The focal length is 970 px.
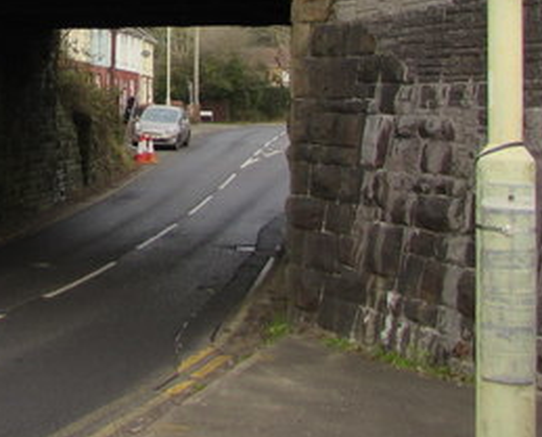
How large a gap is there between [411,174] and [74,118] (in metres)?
19.2

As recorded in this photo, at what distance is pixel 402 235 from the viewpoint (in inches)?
363

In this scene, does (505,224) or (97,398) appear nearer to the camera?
(505,224)

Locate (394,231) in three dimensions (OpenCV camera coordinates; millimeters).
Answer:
(1146, 101, 9363)

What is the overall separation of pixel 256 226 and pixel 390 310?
484 inches

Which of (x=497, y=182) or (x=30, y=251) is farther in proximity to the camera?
(x=30, y=251)

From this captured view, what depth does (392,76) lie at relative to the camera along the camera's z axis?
9.65 meters

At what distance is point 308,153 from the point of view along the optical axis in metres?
11.0

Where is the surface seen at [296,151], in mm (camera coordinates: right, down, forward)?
(284, -774, 11204)

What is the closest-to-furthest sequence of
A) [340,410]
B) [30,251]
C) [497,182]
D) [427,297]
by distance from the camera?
[497,182]
[340,410]
[427,297]
[30,251]

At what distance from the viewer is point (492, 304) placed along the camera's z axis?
359 cm

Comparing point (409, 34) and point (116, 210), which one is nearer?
point (409, 34)

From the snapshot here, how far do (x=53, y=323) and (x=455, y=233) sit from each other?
5.28 metres

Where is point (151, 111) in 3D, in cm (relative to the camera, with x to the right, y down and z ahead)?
(-518, -463, 4182)

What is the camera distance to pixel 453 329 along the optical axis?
329 inches

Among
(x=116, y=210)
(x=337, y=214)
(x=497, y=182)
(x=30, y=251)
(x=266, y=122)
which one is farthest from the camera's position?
(x=266, y=122)

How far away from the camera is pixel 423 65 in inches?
361

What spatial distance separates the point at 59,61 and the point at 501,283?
23120 mm

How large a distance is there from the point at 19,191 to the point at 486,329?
19.5 meters

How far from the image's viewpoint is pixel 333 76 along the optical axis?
10.6 meters

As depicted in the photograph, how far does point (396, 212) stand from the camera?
30.7 feet

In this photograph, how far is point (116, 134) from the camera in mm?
31718

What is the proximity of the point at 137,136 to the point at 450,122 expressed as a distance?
3272 centimetres
